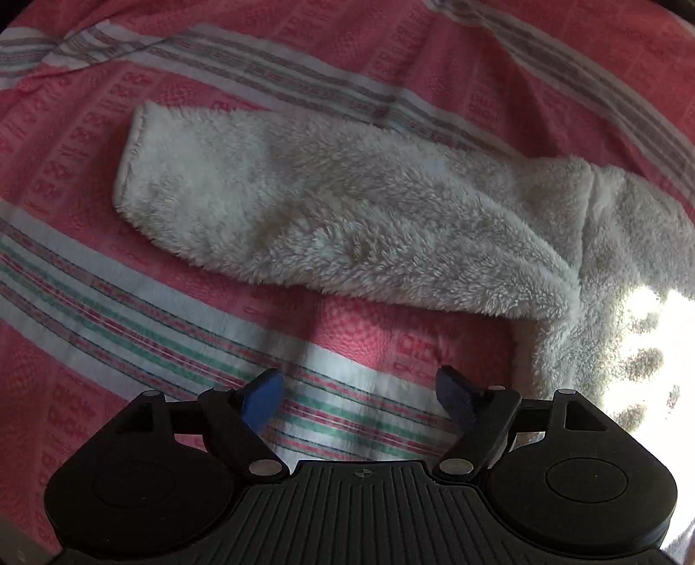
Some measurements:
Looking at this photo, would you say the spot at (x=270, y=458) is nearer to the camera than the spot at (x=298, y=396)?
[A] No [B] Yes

[B]

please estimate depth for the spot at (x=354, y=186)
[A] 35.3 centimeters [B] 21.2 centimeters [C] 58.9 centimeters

[B]

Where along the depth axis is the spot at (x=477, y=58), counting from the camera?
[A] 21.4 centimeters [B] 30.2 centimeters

[B]

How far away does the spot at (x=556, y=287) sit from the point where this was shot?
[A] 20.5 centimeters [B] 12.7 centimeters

[A]

